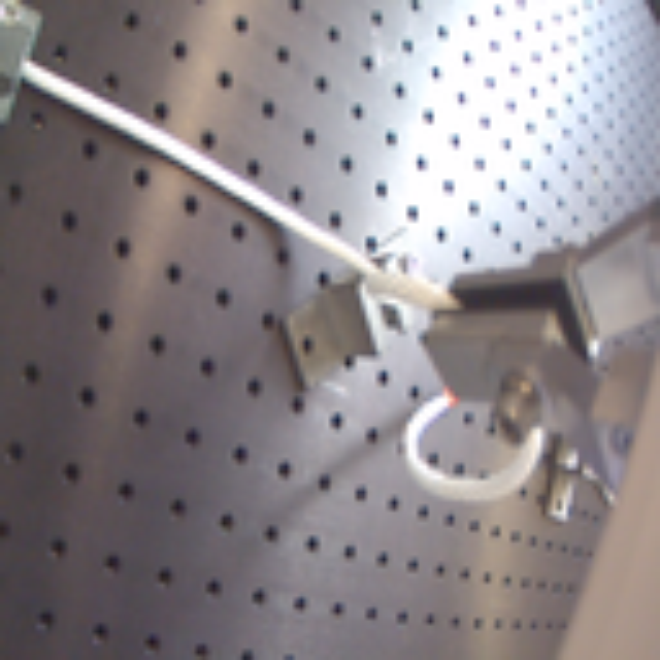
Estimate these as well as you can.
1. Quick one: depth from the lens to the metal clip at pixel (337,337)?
I'd estimate 277 millimetres.
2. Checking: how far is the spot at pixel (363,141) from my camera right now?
291 millimetres from the camera.
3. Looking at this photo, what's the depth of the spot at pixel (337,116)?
Approximately 282 millimetres.
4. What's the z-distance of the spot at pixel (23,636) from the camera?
The depth is 190 millimetres.
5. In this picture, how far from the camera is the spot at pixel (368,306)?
I'd estimate 256 millimetres.
